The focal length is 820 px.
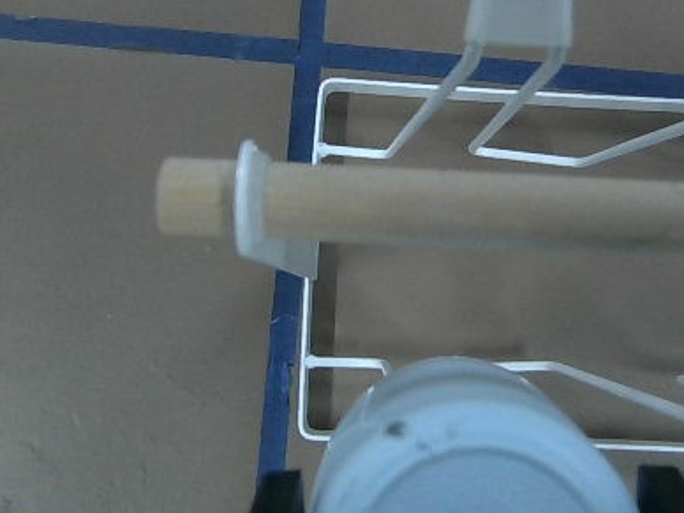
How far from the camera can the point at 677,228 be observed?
0.436 ft

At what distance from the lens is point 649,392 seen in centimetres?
30.1

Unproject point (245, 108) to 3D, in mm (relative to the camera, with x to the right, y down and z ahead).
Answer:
(-37, -57, 317)

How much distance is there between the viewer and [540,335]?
305mm

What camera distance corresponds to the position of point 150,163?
0.32m

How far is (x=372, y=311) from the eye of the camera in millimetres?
309

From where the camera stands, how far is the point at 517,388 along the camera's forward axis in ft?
0.52

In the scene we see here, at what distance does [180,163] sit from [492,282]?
18.8 cm

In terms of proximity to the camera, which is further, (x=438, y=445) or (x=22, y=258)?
(x=22, y=258)

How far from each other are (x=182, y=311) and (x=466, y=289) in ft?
0.35

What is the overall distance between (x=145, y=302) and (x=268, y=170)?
0.19m

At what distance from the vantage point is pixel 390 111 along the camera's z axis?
0.31 meters

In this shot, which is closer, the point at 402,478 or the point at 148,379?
the point at 402,478

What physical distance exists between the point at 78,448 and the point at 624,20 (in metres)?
0.26

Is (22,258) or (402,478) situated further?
(22,258)

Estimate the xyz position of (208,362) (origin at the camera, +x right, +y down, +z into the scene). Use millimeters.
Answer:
(-49, 39, 311)

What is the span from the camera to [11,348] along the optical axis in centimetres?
31.5

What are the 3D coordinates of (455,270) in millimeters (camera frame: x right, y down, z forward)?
(43, 5, 308)

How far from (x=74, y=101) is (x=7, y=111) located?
0.084ft

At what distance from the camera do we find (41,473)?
31.1cm

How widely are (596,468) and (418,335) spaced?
16.8 centimetres
